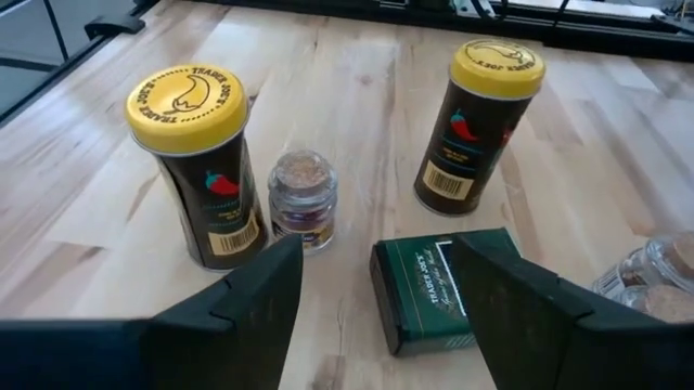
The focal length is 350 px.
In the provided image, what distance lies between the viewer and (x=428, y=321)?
0.547 ft

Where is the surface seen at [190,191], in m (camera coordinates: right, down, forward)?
(-0.070, -0.001, 0.157)

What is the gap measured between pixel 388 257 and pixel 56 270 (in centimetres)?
19.2

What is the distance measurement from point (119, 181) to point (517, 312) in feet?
0.885

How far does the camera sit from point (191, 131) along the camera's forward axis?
0.443 feet

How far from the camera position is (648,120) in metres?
0.353

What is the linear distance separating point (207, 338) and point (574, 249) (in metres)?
0.260

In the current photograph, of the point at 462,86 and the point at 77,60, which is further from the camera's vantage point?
the point at 77,60

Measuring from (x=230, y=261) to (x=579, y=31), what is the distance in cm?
50.0

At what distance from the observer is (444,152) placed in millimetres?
219

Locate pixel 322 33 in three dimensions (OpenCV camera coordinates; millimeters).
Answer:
(-29, -198, 432)

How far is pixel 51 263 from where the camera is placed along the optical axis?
8.08 inches

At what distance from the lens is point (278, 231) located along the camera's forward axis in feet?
0.693

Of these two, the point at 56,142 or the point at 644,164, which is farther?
the point at 644,164

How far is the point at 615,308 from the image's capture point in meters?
0.061

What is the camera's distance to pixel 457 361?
7.29 inches

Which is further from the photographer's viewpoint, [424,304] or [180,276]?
[180,276]
